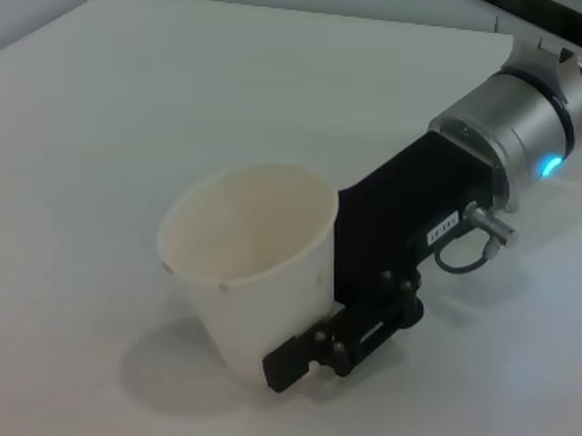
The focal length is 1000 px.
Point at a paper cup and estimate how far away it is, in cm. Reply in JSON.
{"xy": [250, 258], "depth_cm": 44.6}
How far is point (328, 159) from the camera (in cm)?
65.6
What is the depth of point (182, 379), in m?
0.45
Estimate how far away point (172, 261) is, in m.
0.41
